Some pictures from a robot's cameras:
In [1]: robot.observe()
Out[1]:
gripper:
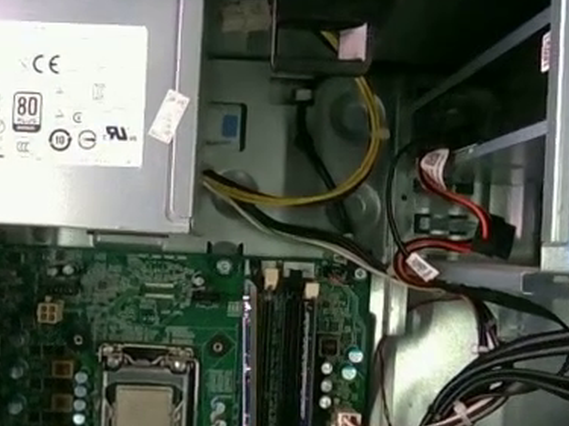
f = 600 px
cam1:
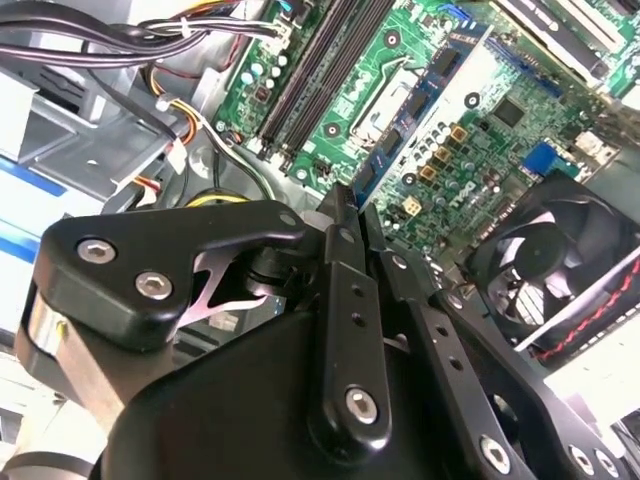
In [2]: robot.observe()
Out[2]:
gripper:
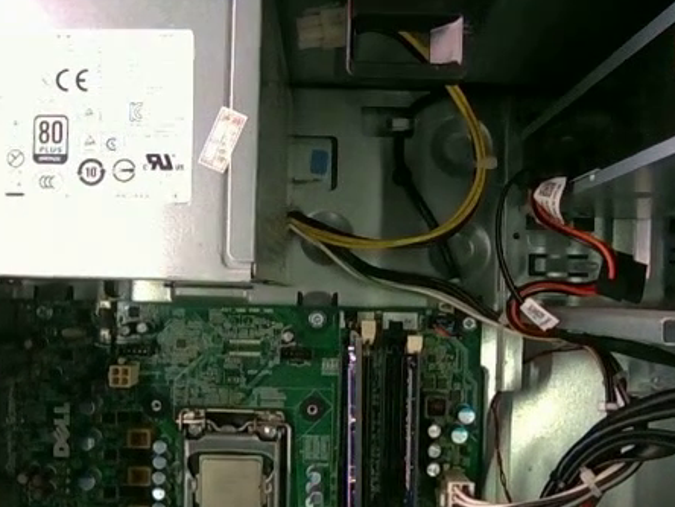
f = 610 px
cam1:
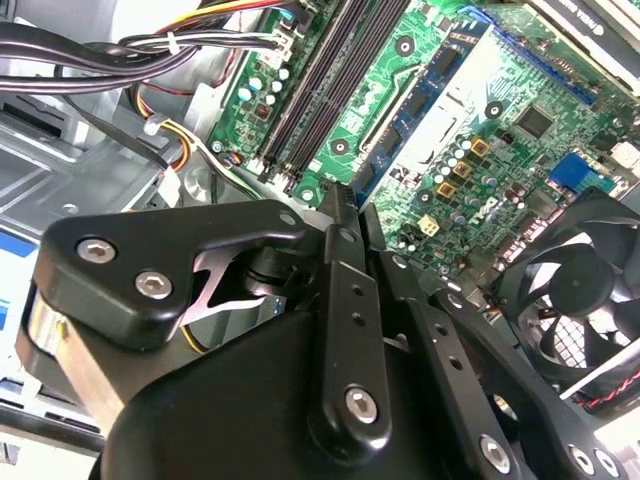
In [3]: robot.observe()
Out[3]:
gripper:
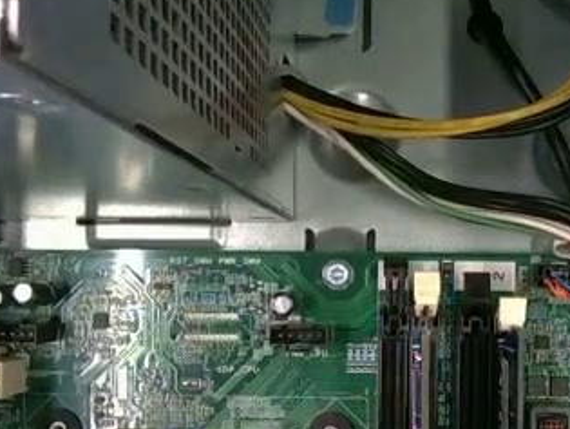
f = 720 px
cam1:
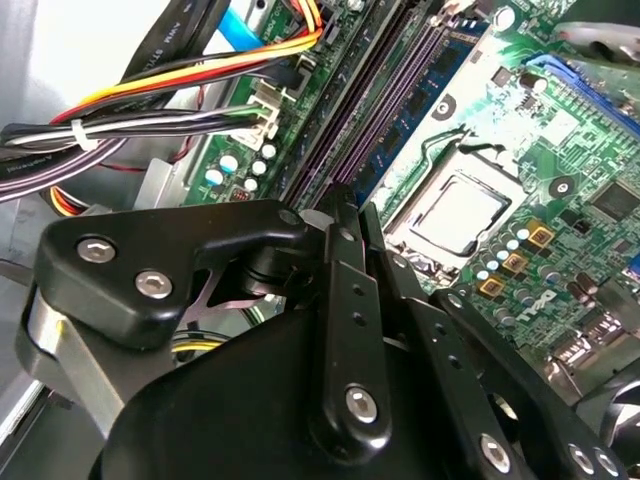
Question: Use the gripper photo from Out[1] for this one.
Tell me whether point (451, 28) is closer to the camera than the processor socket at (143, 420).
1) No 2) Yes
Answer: 2

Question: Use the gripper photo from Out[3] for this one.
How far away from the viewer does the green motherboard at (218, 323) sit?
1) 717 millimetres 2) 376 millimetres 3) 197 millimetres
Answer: 3

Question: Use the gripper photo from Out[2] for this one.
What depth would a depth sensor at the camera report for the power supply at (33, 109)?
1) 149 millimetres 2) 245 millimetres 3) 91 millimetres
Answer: 1

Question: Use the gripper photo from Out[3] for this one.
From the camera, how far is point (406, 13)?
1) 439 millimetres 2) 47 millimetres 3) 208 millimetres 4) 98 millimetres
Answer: 3

